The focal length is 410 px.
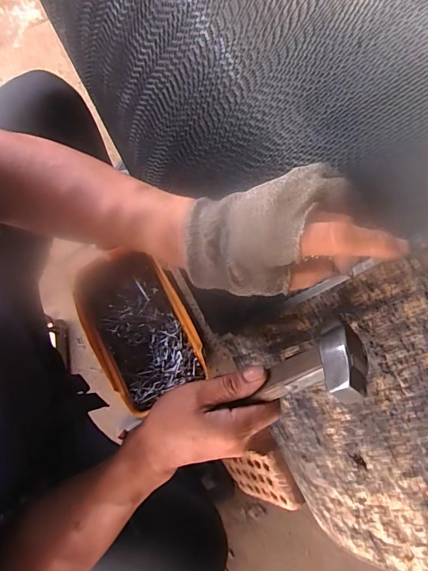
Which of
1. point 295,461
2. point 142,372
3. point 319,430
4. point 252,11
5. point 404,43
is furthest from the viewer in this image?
point 142,372

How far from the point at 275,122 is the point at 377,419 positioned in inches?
10.82

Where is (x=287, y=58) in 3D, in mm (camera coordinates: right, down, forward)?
(60, -187, 350)

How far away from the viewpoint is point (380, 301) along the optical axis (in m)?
0.348

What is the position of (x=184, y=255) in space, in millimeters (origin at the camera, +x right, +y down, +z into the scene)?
(-24, -23, 328)

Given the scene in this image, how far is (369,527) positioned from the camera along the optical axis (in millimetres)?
414

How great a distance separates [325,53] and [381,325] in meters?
0.223

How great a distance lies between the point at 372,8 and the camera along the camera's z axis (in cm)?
32.5

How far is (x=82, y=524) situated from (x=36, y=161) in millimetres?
324

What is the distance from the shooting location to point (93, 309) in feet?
1.801

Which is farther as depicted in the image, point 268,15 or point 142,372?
point 142,372

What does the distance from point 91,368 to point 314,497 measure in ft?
1.883

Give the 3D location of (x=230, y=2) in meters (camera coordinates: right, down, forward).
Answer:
(0.013, -0.242, 0.363)

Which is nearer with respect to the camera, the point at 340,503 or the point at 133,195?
the point at 133,195

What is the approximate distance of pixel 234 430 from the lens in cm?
34.8

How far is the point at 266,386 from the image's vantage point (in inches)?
13.99

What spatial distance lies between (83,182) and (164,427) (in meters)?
0.224

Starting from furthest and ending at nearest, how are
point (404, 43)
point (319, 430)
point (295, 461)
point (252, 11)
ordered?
point (295, 461) > point (319, 430) > point (252, 11) > point (404, 43)

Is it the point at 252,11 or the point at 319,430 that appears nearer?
the point at 252,11

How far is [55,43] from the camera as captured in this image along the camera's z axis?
1.004 m

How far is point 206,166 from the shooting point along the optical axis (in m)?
0.421

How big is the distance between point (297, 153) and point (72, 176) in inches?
7.58

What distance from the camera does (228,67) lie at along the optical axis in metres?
0.377
